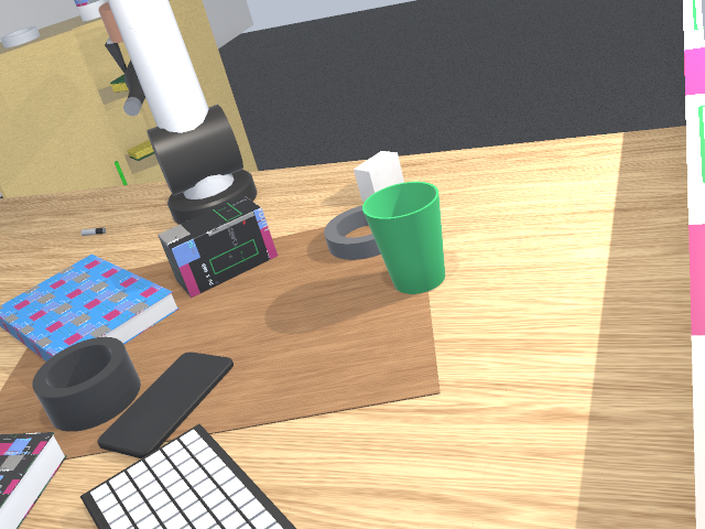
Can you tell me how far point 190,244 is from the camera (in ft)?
3.42

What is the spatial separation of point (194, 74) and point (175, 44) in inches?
2.15

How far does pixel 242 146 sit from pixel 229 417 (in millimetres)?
1674

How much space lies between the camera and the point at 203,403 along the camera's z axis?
2.814ft

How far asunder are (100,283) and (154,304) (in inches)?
5.11

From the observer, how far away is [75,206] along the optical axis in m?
1.49

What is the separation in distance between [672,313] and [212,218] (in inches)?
22.85

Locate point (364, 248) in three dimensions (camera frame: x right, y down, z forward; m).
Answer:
(0.015, -0.020, 1.036)

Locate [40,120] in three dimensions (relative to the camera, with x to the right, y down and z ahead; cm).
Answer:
(-84.8, -39.0, 218.8)

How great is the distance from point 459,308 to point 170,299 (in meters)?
0.38

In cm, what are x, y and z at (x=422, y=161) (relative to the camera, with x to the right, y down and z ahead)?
(10.8, -15.9, 126.9)

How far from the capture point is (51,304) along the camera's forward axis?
3.586 ft

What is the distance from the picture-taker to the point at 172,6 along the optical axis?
2.13 metres

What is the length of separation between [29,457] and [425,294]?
454 millimetres

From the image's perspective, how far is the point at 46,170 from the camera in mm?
2243

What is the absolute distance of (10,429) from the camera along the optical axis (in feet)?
2.97

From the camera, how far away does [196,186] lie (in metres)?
1.26

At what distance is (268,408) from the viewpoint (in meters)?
0.82
